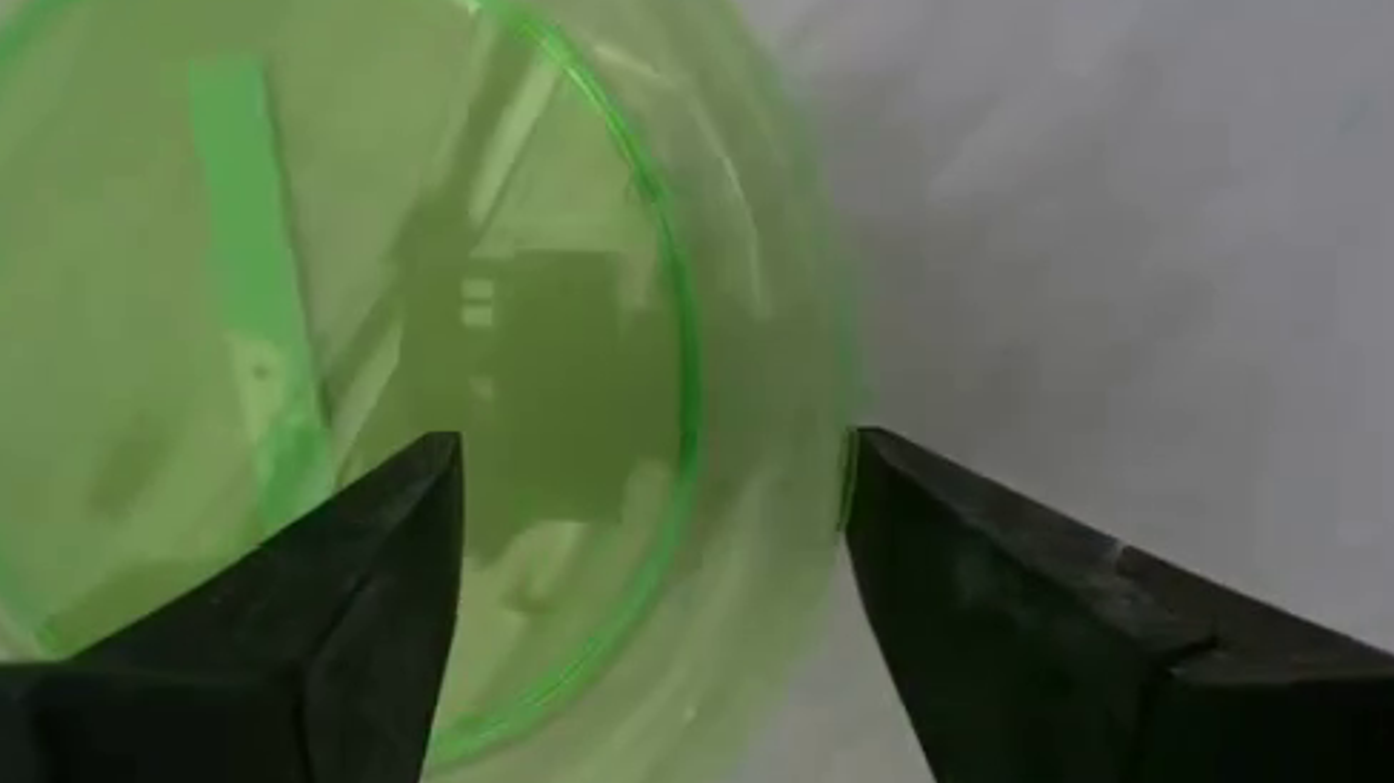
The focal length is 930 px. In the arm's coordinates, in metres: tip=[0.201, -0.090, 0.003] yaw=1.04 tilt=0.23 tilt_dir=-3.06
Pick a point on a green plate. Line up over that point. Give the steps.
Green plate: pixel (264, 261)
Going straight down, the gripper lands at: (653, 476)
Error right in the image ~ -0.047 m
Error up in the image ~ 0.026 m
Image right, in the arm's axes = (cos(yaw), sin(yaw)) = (cos(1.04), sin(1.04)) = (0.506, 0.862)
Image up, in the arm's axes = (-sin(yaw), cos(yaw)) = (-0.862, 0.506)
Move = error right * image right + error up * image up = -0.047 * (0.506, 0.862) + 0.026 * (-0.862, 0.506) = (-0.046, -0.027) m
Goal = tip + move = (0.201, -0.090) + (-0.046, -0.027) = (0.155, -0.117) m
Length of the move = sqrt((-0.046)**2 + (-0.027)**2) = 0.053 m
Lined up before moving (within 0.02 m)? 0.053 >= 0.02, so no
